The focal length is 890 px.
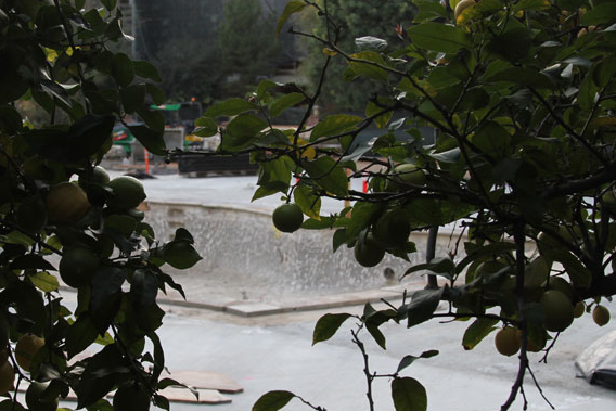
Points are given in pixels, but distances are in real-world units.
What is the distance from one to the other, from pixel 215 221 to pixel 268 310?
4398mm

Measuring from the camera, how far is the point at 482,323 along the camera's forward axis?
3.39 feet

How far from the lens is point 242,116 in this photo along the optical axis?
101 centimetres

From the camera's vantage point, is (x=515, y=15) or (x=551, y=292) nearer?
(x=551, y=292)

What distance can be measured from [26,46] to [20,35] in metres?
0.01

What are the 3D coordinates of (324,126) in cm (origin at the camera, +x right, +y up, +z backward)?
(2, 9, -103)

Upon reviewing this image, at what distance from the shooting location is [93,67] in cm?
89

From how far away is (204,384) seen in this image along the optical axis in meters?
5.05

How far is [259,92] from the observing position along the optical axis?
1.01 meters

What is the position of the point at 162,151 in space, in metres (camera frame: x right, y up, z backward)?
(-0.15, 0.06, -0.90)

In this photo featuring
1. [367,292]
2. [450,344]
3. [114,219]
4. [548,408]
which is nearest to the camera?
[114,219]

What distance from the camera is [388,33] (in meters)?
19.2

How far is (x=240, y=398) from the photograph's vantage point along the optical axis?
4.96m

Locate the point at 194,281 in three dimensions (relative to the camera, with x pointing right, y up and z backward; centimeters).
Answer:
(-127, -85, -991)

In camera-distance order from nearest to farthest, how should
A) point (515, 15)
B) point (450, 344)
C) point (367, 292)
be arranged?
1. point (515, 15)
2. point (450, 344)
3. point (367, 292)

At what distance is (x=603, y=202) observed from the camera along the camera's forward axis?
1069 millimetres

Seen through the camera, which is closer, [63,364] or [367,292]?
[63,364]

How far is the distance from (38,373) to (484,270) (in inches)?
20.5

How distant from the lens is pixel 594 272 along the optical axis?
3.25ft

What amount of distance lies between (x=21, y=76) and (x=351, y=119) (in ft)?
1.21

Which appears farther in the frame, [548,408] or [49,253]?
[548,408]

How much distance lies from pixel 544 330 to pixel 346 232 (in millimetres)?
251

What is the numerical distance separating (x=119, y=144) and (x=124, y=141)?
0.32 m
